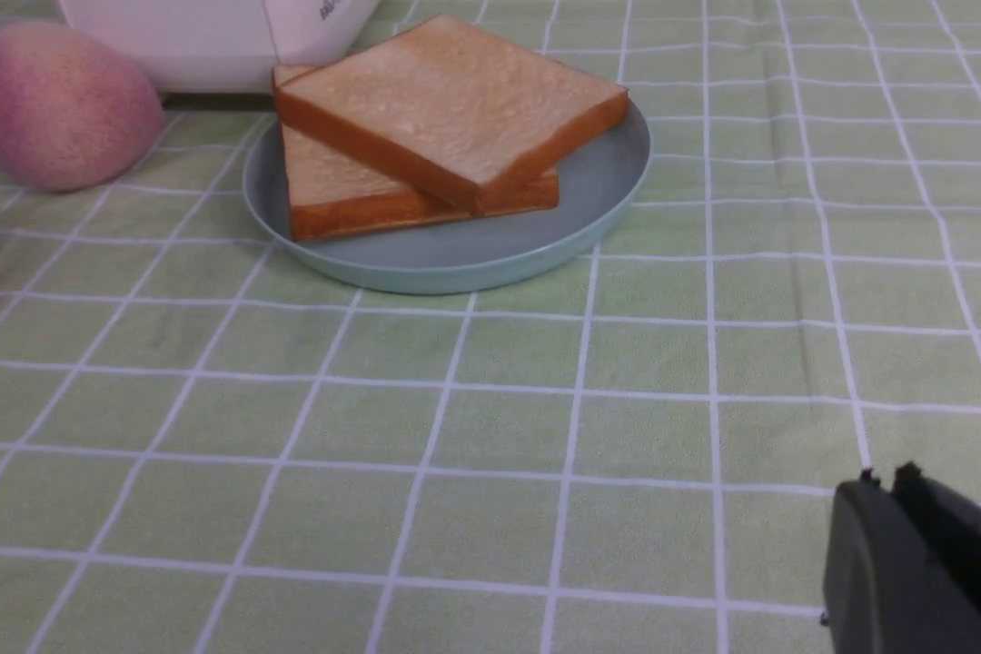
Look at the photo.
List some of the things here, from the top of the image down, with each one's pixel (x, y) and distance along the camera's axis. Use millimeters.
- bread slice: [463, 114], 364 mm
- gray plate: [599, 182], 385 mm
- bread slice: [331, 193], 344 mm

